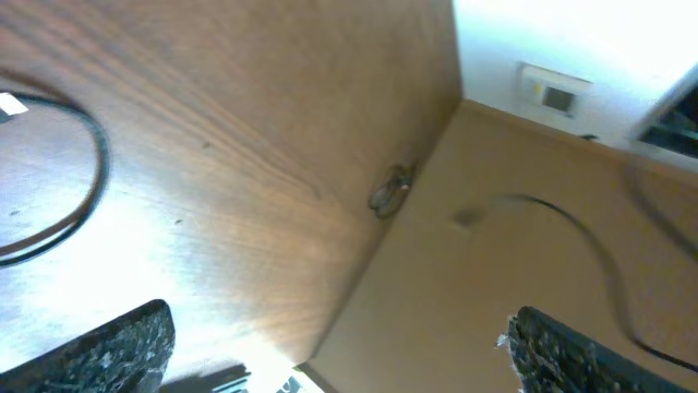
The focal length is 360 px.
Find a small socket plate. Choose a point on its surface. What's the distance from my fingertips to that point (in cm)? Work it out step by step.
Where the fingertips would meet: pixel (346, 322), depth ≈ 9.5 cm
Small socket plate: pixel (554, 93), depth ≈ 72.1 cm
Forward = object depth - fingertip depth = 72.1 - 9.5 = 62.6 cm
Right of the fingertips ≈ 42.1 cm
Down from the fingertips ≈ -24.6 cm
Distance = √(forward² + right² + down²) = √(62.6² + 42.1² + (-24.6)²) = 79.3 cm
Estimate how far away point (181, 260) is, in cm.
37.6
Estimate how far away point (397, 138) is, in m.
0.70
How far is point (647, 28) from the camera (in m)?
0.48
